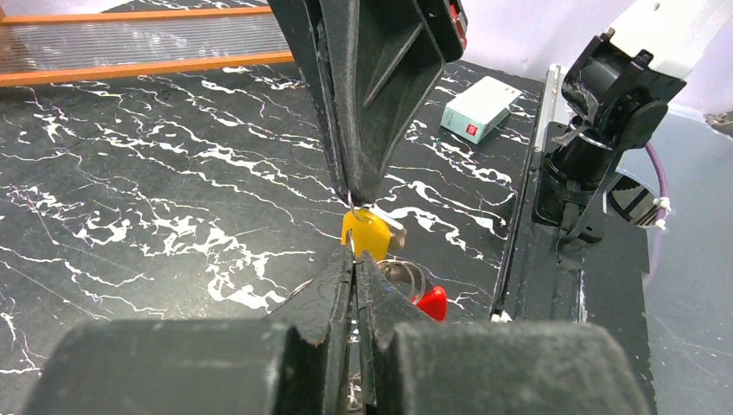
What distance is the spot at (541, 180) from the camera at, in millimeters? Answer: Somewhere near 421 mm.
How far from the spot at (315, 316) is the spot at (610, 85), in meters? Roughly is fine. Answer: About 0.37 m, straight-line.
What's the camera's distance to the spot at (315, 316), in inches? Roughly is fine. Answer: It's 3 in away.
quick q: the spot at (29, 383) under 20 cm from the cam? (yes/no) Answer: No
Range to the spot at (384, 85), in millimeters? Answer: I'd say 156 mm.
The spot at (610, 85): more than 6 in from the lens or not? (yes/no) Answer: Yes
